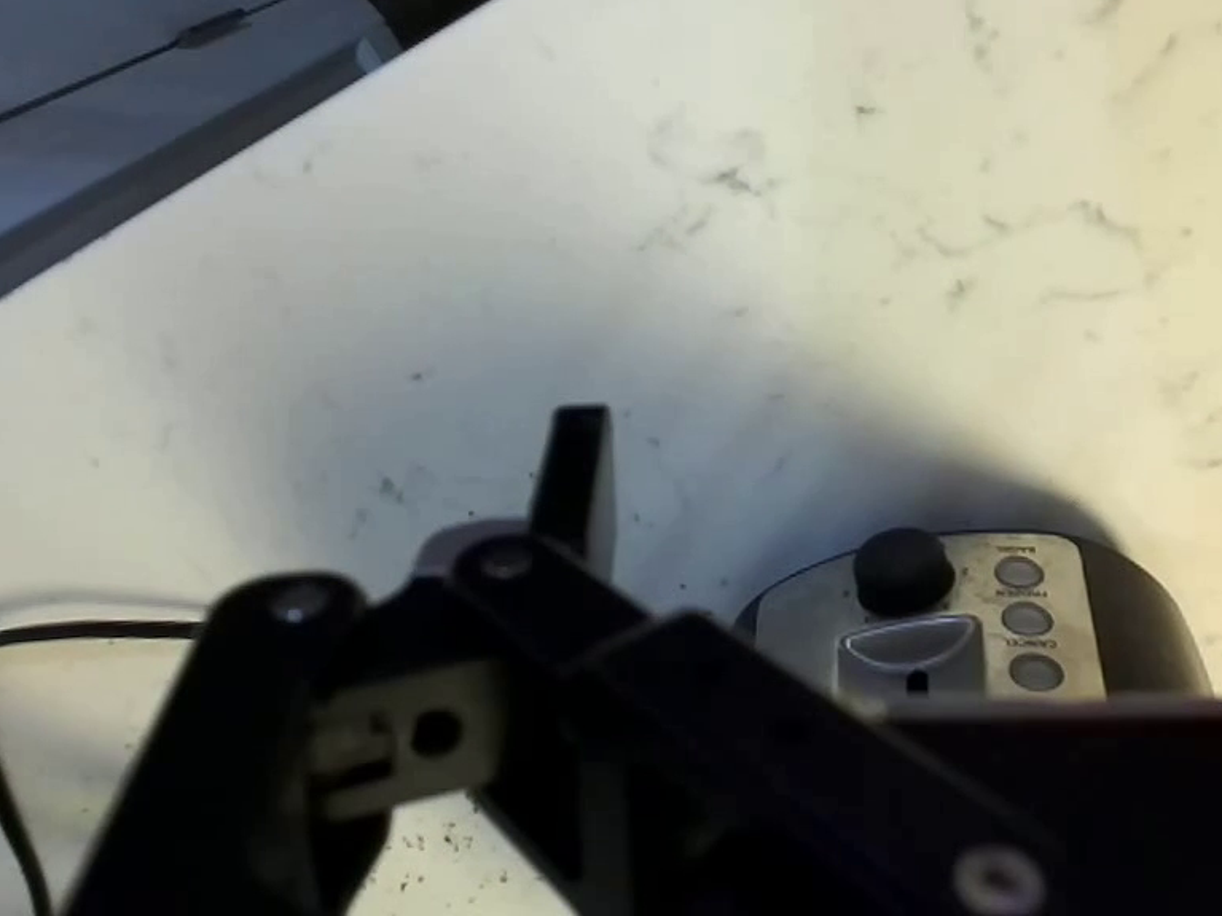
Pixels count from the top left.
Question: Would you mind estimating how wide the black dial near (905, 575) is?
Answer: Roughly 27mm

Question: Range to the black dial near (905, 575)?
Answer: Roughly 332mm

